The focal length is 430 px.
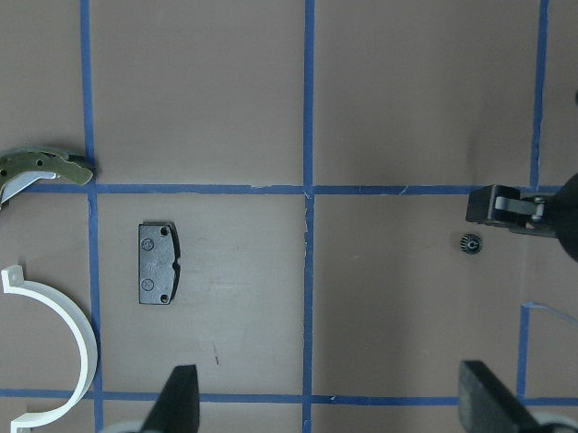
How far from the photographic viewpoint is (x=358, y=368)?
48.3 centimetres

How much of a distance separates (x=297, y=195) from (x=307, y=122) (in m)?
0.079

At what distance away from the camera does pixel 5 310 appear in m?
0.488

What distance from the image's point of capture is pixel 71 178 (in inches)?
17.86

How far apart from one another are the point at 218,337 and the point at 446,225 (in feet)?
0.928

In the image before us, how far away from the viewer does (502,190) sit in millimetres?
354

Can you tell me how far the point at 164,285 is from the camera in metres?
0.470

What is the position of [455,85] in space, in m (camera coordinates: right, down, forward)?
(0.177, -0.139, 0.453)

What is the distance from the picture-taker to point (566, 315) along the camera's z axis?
0.471m

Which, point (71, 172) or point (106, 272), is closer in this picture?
point (71, 172)

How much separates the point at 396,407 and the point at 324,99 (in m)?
0.355

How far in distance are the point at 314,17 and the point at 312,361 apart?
37.6cm

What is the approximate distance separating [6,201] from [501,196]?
50.5 cm

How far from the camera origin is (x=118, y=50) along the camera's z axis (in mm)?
460

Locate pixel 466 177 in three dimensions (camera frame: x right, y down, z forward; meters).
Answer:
(0.192, -0.042, 0.461)

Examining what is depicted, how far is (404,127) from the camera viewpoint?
0.458 m

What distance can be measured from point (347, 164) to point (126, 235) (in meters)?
0.256

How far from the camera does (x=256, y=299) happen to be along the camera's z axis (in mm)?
479

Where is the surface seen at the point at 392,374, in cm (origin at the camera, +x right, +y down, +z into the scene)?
(11.7, 17.9, 48.2)
